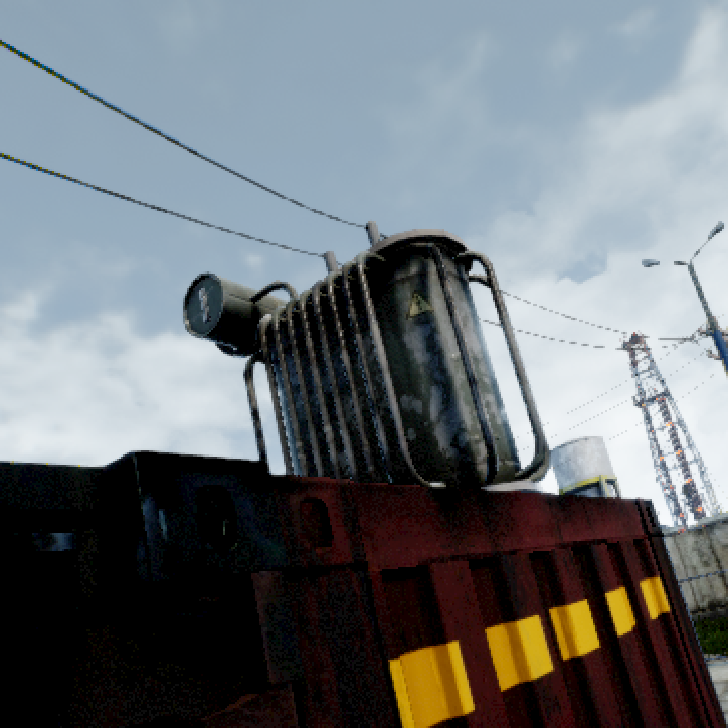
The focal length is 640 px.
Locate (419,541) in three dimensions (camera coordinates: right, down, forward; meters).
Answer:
(0.13, 0.43, 1.49)

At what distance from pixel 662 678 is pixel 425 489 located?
5.16ft

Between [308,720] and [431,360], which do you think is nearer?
[308,720]

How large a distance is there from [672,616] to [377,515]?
81.7 inches

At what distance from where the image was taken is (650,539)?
2851mm

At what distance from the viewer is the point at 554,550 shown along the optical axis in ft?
6.66

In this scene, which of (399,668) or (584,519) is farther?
(584,519)

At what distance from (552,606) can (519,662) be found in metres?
0.35

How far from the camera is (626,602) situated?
2411 mm

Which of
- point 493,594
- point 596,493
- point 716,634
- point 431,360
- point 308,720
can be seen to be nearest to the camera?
point 308,720

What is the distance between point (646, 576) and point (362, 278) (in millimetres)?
4281

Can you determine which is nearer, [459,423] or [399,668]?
[399,668]

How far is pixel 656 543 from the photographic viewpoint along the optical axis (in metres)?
2.89

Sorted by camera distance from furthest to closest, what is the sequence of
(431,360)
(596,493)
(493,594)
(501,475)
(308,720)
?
1. (596,493)
2. (431,360)
3. (501,475)
4. (493,594)
5. (308,720)

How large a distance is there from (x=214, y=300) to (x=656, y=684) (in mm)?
6977

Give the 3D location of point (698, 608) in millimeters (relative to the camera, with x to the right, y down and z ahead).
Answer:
(12589, 9124, 21888)

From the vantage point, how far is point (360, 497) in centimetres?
140

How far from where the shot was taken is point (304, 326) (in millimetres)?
6796

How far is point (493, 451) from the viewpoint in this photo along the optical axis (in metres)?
5.66

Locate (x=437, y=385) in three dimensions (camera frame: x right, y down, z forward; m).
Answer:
(0.74, 0.23, 6.33)

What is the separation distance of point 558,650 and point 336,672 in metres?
1.02

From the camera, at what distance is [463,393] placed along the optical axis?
6.28m

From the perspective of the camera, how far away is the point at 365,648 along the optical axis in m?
1.18
